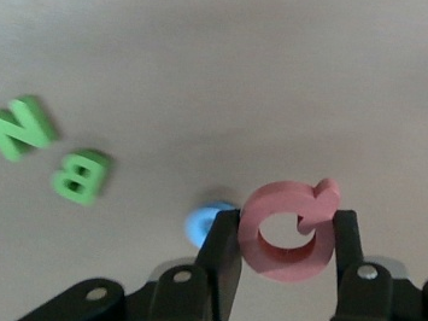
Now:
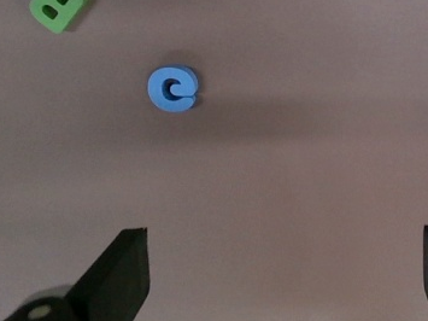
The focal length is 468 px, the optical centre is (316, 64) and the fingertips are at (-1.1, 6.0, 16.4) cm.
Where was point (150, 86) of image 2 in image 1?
[188, 230]
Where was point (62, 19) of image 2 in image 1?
[88, 190]
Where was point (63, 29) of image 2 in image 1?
[92, 198]
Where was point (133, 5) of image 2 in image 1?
[152, 156]
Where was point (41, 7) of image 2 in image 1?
[64, 184]
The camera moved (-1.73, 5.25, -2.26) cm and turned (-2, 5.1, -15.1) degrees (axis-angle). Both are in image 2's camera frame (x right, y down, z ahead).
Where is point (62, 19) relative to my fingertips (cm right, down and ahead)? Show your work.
Match in image 1: (88, 190)
Lens distortion: small
Without the rotation = (88, 190) rotated by (2, -5.1, 15.1) degrees = (12, 107)
Shift in y = 107 - 19 = 88 px
Pixels from centre = 107 - 64 = 43 px
Depth = (focal length · move down - pixels from centre · move ahead) / shift = (468 · 5.25 - 43 · (-2.26)) / 88 = (2457 - (-97.18)) / 88 = 2554.18 / 88 = 29.0 cm
Right of the camera = (x - centre x) · depth / focal length = (62 - 316) · 29.0 / 468 = -15.7 cm
Down from the camera = (y - centre y) · depth / focal length = (19 - 64) · 29.0 / 468 = -2.8 cm
Offset = (right, down, depth) - fingertips = (-15.7, -2.8, 29.0) - (-1.1, 6.0, 16.4) = (-14.6, -8.8, 12.6) cm
Between the fingers? no
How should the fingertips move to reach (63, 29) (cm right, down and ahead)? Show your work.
Match in image 1: (92, 198)
Lens distortion: small
Without the rotation = (92, 198) rotated by (2, -5.1, 15.1) degrees = (14, 116)
Shift in y = 116 - 29 = 87 px
Pixels from centre = 116 - 64 = 52 px
Depth = (focal length · move down - pixels from centre · move ahead) / shift = (468 · 5.25 - 52 · (-2.26)) / 87 = (2457 - (-117.52)) / 87 = 2574.52 / 87 = 29.6 cm
Right of the camera = (x - centre x) · depth / focal length = (63 - 316) · 29.6 / 468 = -16.0 cm
Down from the camera = (y - centre y) · depth / focal length = (29 - 64) · 29.6 / 468 = -2.2 cm
Offset = (right, down, depth) - fingertips = (-16.0, -2.2, 29.6) - (-1.1, 6.0, 16.4) = (-14.9, -8.2, 13.2) cm
Between the fingers? no
